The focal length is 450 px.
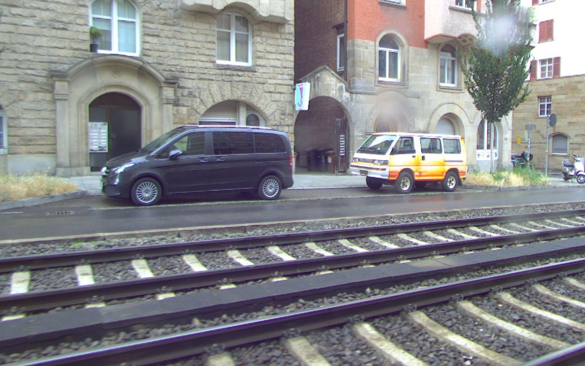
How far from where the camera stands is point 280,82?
677 inches

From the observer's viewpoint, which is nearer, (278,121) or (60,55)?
(60,55)

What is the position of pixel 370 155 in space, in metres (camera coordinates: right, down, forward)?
(2.53, -0.87, 14.43)

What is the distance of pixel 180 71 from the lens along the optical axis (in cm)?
1537

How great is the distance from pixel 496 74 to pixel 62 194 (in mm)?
15751

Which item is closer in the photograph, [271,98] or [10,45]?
[10,45]

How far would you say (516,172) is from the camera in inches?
711

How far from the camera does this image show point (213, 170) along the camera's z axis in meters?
11.1

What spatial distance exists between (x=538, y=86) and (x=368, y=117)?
27618 millimetres

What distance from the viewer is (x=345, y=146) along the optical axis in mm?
19447

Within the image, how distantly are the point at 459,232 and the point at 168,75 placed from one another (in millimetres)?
10684

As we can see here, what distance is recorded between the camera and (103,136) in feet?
48.9

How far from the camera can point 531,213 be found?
10408 millimetres

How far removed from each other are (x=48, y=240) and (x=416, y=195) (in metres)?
11.6

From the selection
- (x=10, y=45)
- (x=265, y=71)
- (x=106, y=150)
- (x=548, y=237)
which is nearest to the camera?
(x=548, y=237)

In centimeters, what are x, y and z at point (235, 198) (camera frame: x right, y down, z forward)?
(-149, 37, 1191)

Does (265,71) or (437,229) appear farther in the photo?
(265,71)

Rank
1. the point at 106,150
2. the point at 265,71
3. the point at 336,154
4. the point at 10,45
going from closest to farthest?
the point at 10,45
the point at 106,150
the point at 265,71
the point at 336,154

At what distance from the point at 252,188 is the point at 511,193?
866 cm

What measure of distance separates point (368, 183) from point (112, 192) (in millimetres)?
8661

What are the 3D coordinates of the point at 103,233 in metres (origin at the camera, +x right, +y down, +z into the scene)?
(-6.12, 1.54, 14.87)

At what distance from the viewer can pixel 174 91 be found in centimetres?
1533

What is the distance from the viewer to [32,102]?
13.4m
